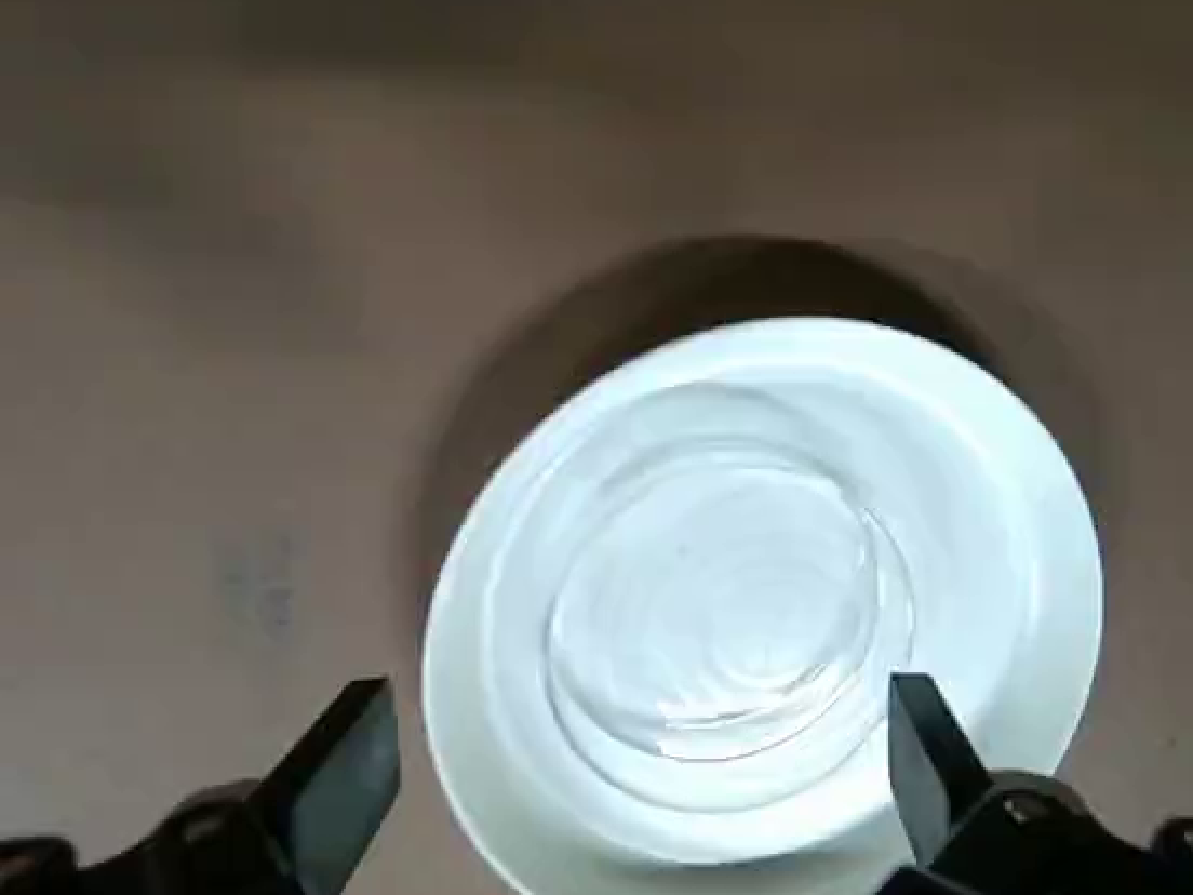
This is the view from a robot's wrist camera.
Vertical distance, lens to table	21.0 cm
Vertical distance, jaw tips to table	7.0 cm
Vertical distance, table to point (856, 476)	0.0 cm
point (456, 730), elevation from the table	1.6 cm
